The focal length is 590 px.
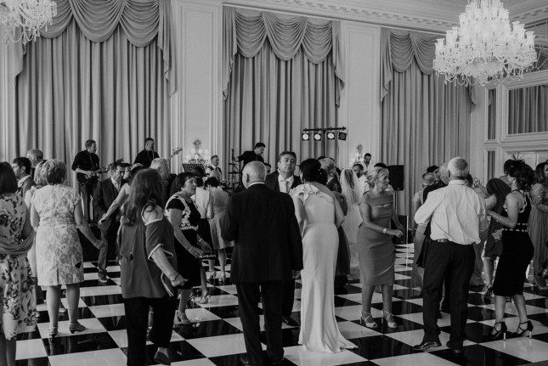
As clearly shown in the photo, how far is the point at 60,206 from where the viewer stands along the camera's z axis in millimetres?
4646

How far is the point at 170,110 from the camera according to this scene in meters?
11.8

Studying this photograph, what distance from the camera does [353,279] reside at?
7.70 m

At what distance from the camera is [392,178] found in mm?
12692

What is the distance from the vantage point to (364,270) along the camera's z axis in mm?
5223

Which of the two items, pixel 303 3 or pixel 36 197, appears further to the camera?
pixel 303 3

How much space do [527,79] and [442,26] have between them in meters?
2.65

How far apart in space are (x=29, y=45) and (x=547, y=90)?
34.1 feet

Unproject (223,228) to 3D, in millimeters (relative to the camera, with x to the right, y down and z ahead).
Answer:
(-349, 313, 4079)

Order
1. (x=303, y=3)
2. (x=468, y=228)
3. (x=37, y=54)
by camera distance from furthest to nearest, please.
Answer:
(x=303, y=3) → (x=37, y=54) → (x=468, y=228)

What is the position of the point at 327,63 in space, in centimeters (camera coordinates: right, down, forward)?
(121, -272, 1348)

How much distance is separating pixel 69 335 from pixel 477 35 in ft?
26.0

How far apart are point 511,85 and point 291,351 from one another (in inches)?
420

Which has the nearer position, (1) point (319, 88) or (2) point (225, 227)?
(2) point (225, 227)

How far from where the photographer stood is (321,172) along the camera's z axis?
4.80 metres

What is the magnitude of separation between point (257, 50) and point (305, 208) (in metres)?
8.68

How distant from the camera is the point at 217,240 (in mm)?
7429

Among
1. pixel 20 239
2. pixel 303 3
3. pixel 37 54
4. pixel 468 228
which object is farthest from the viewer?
pixel 303 3

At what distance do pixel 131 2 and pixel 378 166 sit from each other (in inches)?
308

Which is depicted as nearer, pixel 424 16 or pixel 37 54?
pixel 37 54

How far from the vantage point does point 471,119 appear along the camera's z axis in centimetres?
1555

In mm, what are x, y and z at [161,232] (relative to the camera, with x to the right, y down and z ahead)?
(-710, 310, 3671)

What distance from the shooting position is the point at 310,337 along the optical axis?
454 cm
